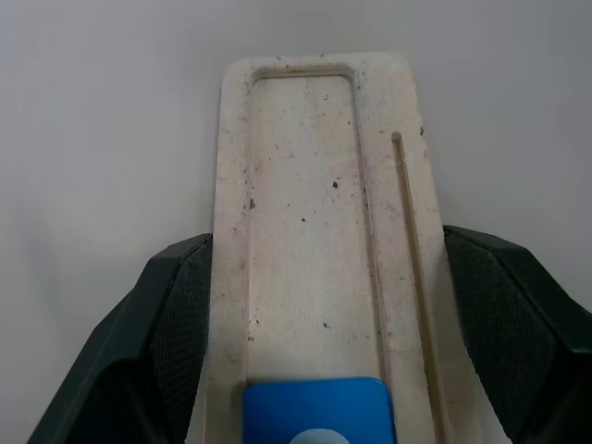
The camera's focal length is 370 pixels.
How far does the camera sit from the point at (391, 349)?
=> It's roughly 8.6 centimeters from the lens.
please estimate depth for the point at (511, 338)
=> Estimated at 6.8 centimeters.
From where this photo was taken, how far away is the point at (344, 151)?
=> I'd say 10.8 centimeters.
